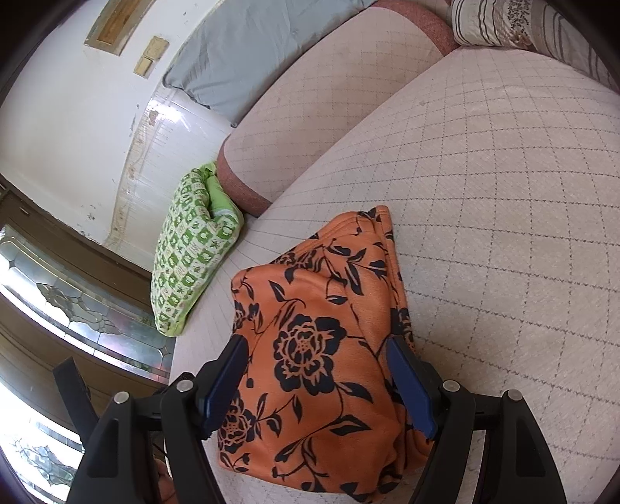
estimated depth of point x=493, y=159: 0.164 m
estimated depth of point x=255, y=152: 0.539 m
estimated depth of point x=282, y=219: 0.468 m
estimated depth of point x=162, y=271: 0.633 m
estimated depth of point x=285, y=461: 0.122 m
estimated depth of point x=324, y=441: 0.115 m
